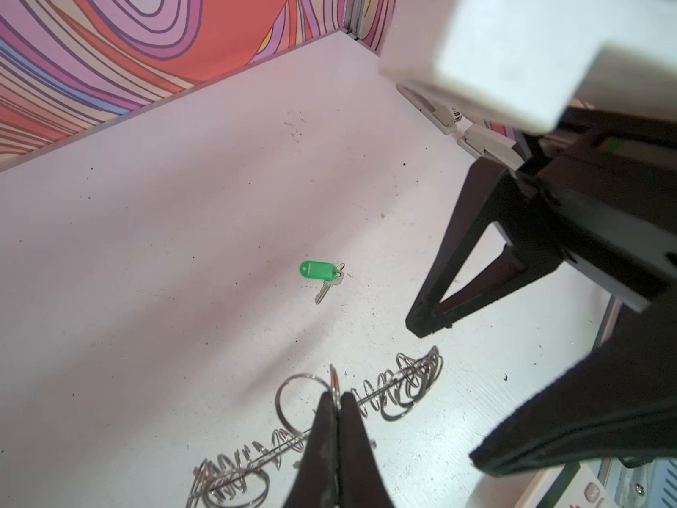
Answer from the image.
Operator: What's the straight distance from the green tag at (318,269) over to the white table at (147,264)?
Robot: My estimate is 21.0 centimeters.
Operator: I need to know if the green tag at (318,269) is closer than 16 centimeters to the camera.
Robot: no
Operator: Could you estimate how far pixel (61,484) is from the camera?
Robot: 24.6 centimeters from the camera.
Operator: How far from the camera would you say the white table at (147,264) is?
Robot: Estimated at 34.5 centimeters.
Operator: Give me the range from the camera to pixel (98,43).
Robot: Pixel (98,43) sits about 39.5 centimeters away.
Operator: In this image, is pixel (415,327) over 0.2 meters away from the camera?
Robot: no
